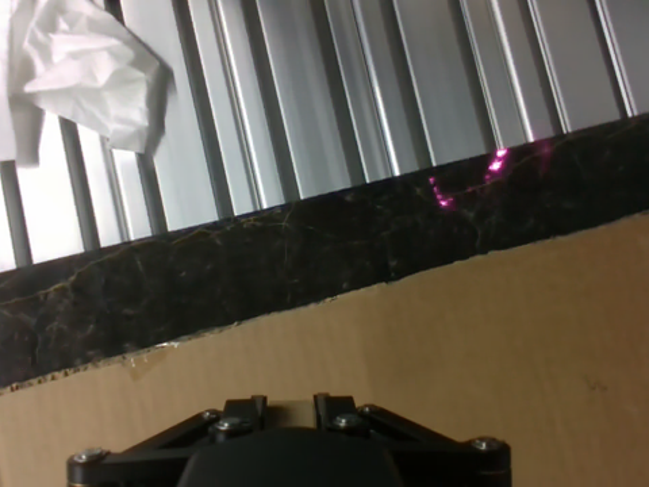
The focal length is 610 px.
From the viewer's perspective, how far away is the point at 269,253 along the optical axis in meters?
0.348

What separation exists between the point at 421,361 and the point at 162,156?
0.188 meters

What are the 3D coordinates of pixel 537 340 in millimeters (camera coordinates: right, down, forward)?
(116, 53, 340)

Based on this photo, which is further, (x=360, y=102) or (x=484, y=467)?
(x=360, y=102)

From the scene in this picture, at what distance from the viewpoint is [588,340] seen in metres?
0.340

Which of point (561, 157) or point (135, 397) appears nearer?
point (135, 397)

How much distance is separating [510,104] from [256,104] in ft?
0.485

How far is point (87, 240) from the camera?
0.347 metres

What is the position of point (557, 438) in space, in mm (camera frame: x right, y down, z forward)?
(125, 105, 335)

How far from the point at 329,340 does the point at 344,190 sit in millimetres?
86

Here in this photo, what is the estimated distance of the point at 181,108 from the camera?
1.167 feet

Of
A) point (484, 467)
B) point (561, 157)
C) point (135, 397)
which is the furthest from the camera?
point (561, 157)

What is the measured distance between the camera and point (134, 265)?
0.346 m

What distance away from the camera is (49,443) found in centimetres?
33.0

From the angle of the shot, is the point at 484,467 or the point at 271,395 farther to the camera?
the point at 271,395

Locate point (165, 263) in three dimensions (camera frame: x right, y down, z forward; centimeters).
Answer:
(-9.1, 1.1, 34.6)

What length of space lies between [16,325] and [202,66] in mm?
183

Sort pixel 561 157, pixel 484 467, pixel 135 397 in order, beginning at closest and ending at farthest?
1. pixel 484 467
2. pixel 135 397
3. pixel 561 157

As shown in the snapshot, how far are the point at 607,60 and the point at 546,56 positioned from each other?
0.115 ft

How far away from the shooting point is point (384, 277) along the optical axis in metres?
0.347

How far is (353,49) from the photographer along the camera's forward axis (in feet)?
1.184

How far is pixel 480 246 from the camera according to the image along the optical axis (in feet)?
1.147

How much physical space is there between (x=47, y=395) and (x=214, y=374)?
0.092m
